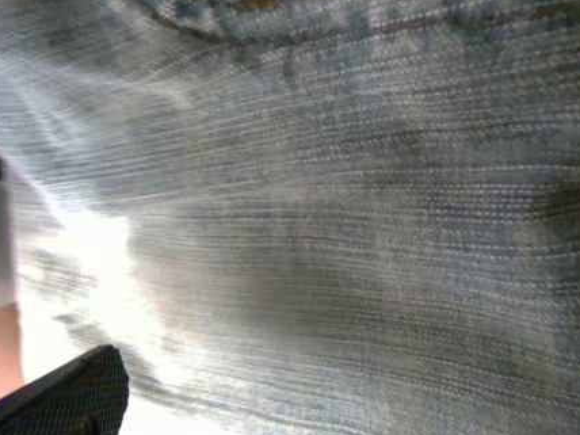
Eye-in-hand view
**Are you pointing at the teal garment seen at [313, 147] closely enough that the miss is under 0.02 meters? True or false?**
false

